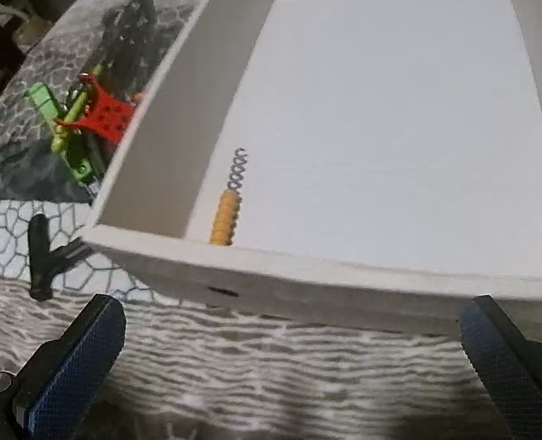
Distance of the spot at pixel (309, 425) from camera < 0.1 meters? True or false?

false

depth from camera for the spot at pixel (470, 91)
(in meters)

0.318 meters

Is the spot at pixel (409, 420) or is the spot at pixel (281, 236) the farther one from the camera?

the spot at pixel (281, 236)

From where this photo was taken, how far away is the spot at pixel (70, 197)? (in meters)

0.400 meters

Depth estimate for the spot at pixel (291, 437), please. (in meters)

0.244 meters

